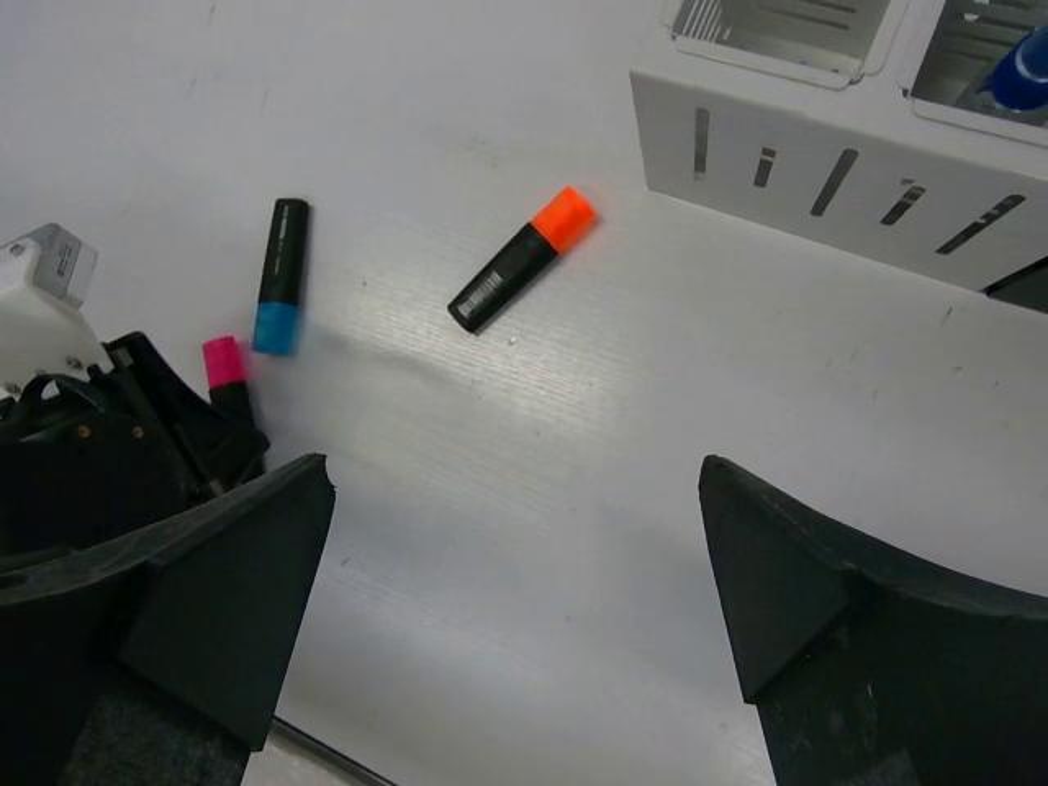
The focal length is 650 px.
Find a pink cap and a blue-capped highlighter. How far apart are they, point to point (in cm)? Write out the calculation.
Pink cap: pixel (223, 356), depth ≈ 41.9 cm
Blue-capped highlighter: pixel (289, 230), depth ≈ 42.1 cm
Gap across the image ≈ 9.3 cm
Depth gap = 42.1 − 41.9 = 0.2 cm
Distance = √(gap across the image² + depth gap²) = √(9.3² + 0.2²) = 9.3 cm
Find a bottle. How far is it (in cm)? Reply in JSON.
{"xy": [1009, 90], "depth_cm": 23.6}
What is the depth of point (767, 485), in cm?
12.3
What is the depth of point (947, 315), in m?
0.341
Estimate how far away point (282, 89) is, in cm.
44.7
